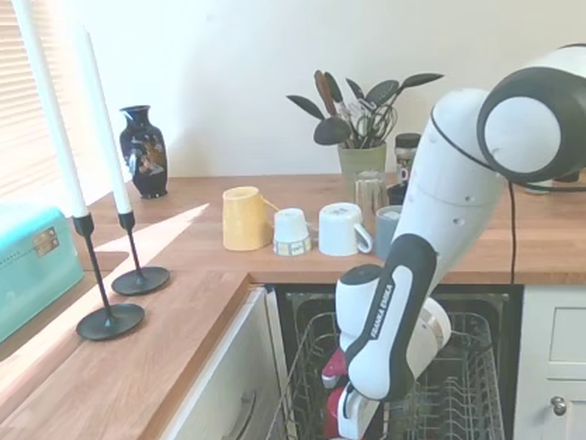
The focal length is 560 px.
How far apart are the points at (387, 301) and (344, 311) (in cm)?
14.2
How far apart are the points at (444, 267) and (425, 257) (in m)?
0.027
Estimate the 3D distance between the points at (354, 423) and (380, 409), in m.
0.131
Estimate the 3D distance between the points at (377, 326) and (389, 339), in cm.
2.3
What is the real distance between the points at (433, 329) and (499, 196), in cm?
22.2
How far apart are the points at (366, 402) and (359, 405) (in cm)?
3.8
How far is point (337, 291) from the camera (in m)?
0.827
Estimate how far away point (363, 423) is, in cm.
87.9
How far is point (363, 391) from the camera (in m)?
0.865
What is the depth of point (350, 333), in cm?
83.9
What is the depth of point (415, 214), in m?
0.673
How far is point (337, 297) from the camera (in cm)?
82.9
